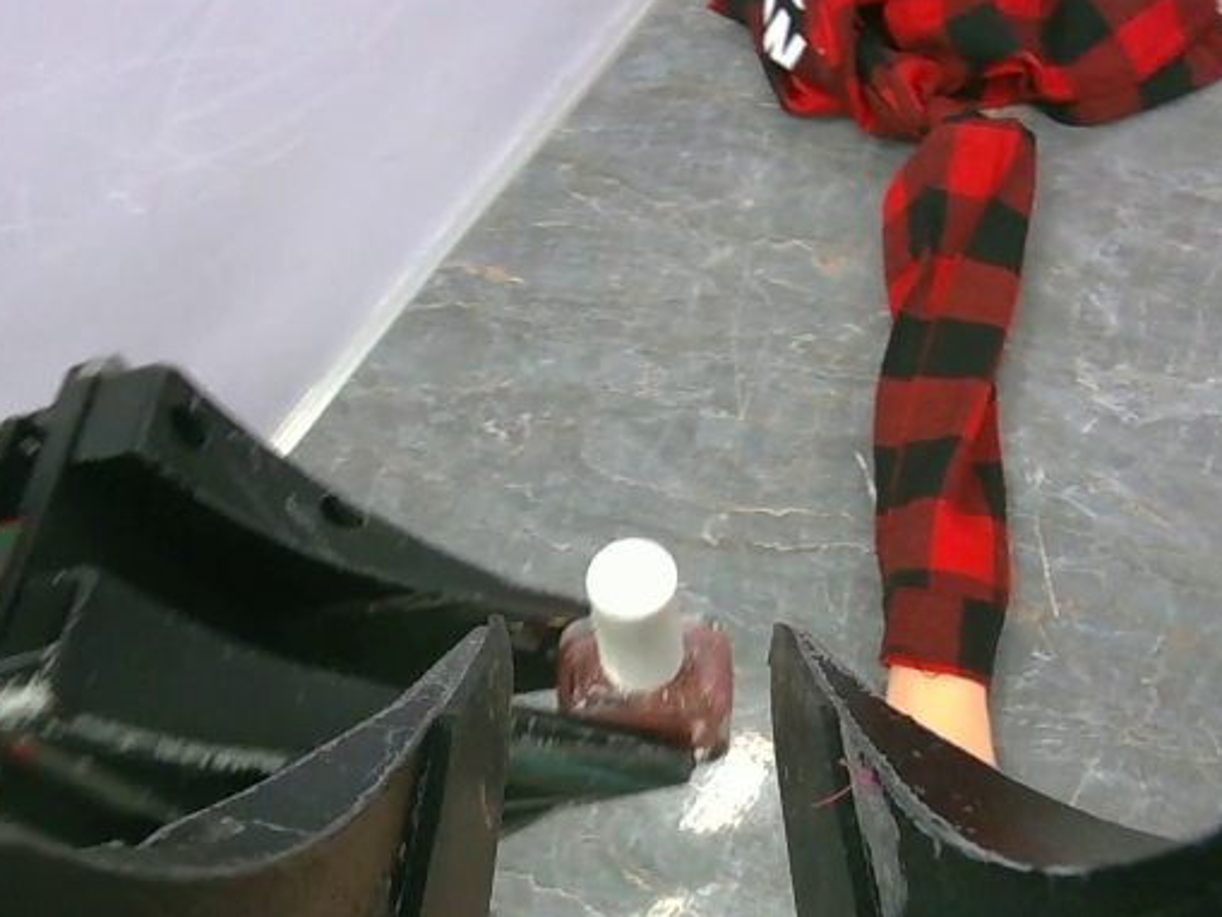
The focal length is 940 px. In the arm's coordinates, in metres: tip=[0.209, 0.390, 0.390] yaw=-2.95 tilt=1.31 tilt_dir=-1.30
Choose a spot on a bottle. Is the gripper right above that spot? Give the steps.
Bottle: pixel (644, 670)
Going straight down, the gripper lands at: (702, 705)
Error right in the image ≈ -0.007 m
Error up in the image ≈ 0.003 m
Image right, in the arm's axes = (cos(yaw), sin(yaw)) = (cos(-2.95), sin(-2.95)) = (-0.982, -0.190)
Image up, in the arm's axes = (-sin(yaw), cos(yaw)) = (0.190, -0.982)
Move = error right × image right + error up × image up = -0.007 × (-0.982, -0.190) + 0.003 × (0.190, -0.982) = (0.007, -0.002) m
Goal = tip + move = (0.209, 0.390) + (0.007, -0.002) = (0.216, 0.388) m
Length of the move = √(0.007² + (-0.002)²) = 0.007 m
Lined up (within 0.02 m)? 0.007 < 0.02, so yes
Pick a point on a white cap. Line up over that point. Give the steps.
White cap: pixel (635, 574)
Going straight down, the gripper lands at: (702, 705)
Error right in the image ≈ -0.002 m
Error up in the image ≈ 0.014 m
Image right, in the arm's axes = (cos(yaw), sin(yaw)) = (cos(-2.95), sin(-2.95)) = (-0.982, -0.190)
Image up, in the arm's axes = (-sin(yaw), cos(yaw)) = (0.190, -0.982)
Move = error right × image right + error up × image up = -0.002 × (-0.982, -0.190) + 0.014 × (0.190, -0.982) = (0.005, -0.013) m
Goal = tip + move = (0.209, 0.390) + (0.005, -0.013) = (0.214, 0.377) m
Length of the move = √(0.005² + (-0.013)²) = 0.014 m
Lined up before the move (within 0.02 m)? 0.014 < 0.02, so yes
